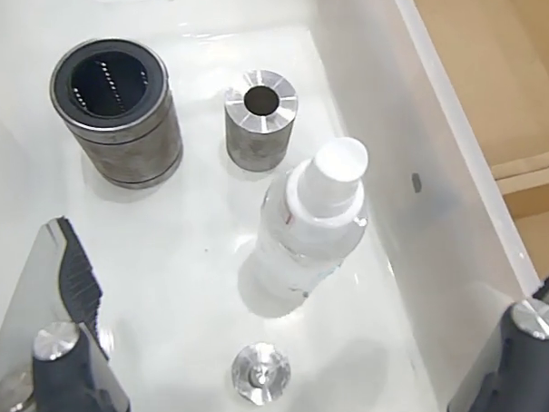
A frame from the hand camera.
<question>Is the small metal disc at (259,371) more than 1cm wide, edge to edge? Format: JSON</question>
<answer>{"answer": true}</answer>
